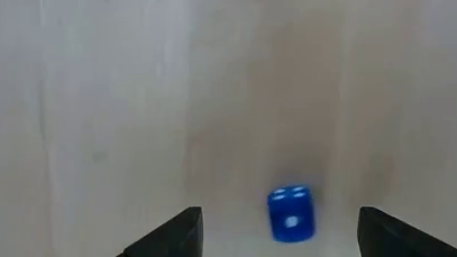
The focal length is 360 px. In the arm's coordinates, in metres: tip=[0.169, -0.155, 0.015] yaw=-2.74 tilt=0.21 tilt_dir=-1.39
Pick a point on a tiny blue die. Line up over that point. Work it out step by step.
Tiny blue die: at (290, 214)
Spot straight below the gripper: (272, 213)
Error right in the picture: about 0.005 m
Error up in the picture: about 0.000 m
Picture right, in the arm's axes = (cos(yaw), sin(yaw)) = (cos(-2.74), sin(-2.74)) = (-0.920, -0.391)
Picture up, in the arm's axes = (-sin(yaw), cos(yaw)) = (0.391, -0.920)
Move = error right * picture right + error up * picture up = 0.005 * (-0.920, -0.391) + 0.000 * (0.391, -0.920) = (-0.005, -0.002) m
Goal = tip + move = (0.169, -0.155) + (-0.005, -0.002) = (0.164, -0.157) m
Distance to move = sqrt((-0.005)^2 + (-0.002)^2) = 0.005 m
Lined up before the move (within 0.02 m)? 0.005 < 0.02, so yes
